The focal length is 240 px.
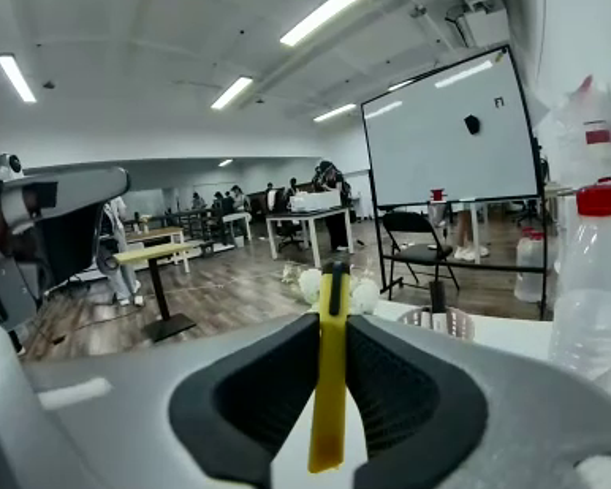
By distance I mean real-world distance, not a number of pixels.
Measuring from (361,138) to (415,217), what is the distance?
4.203m

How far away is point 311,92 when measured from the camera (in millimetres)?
4796

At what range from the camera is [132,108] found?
3673 mm

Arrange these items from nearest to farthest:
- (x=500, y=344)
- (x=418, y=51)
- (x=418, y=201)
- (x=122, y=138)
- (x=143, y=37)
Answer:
1. (x=500, y=344)
2. (x=418, y=201)
3. (x=143, y=37)
4. (x=418, y=51)
5. (x=122, y=138)

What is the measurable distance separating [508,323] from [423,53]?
4859mm

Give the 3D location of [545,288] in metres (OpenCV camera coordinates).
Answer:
(1.357, 0.328, 1.004)

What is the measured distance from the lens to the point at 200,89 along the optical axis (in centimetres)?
426.5

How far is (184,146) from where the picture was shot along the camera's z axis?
4423 mm

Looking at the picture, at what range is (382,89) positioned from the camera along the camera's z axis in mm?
4282

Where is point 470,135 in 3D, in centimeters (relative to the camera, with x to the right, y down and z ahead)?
(98.9, -62.4, 112.0)

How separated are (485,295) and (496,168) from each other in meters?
1.110

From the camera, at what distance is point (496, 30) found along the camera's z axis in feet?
5.407

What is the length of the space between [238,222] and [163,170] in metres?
2.240

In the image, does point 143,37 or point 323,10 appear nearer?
point 323,10

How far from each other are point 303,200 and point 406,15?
3126 millimetres

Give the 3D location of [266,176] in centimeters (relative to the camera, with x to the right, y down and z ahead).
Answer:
(-102.7, -173.3, 596.7)

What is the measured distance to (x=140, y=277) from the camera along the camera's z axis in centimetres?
370.6

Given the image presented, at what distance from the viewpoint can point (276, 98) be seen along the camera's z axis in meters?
5.127

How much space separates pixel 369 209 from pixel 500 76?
4627 mm

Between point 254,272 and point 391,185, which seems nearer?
point 391,185

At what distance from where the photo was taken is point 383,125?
5.267ft

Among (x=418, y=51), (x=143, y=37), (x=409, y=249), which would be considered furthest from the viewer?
(x=418, y=51)
